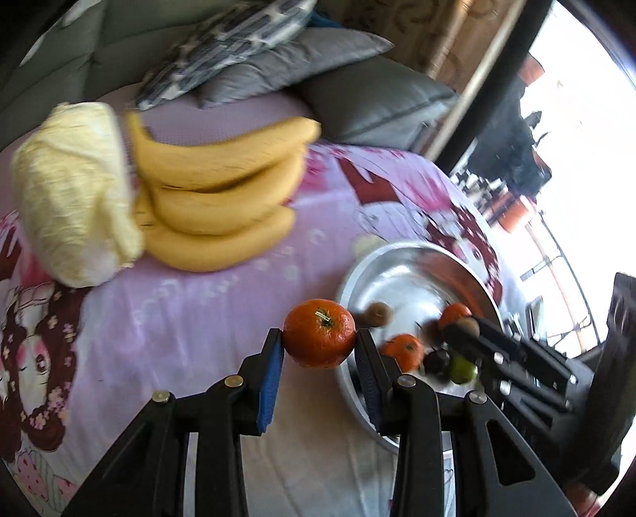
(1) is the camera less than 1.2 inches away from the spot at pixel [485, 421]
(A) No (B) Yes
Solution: A
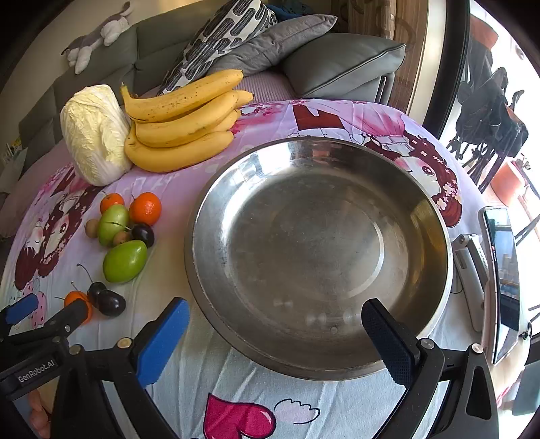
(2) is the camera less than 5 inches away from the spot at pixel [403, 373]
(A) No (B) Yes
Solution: B
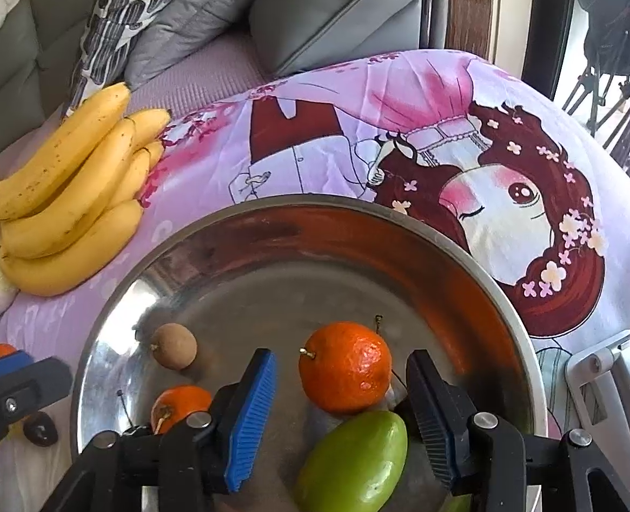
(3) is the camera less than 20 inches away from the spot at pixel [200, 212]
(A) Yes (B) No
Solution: A
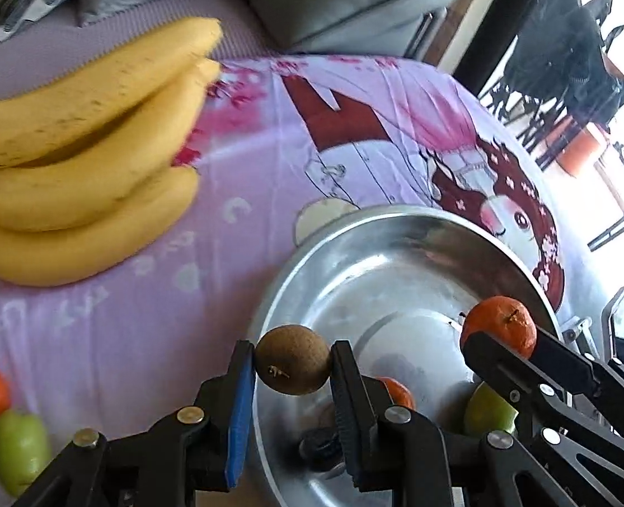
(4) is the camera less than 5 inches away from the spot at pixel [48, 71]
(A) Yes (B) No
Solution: B
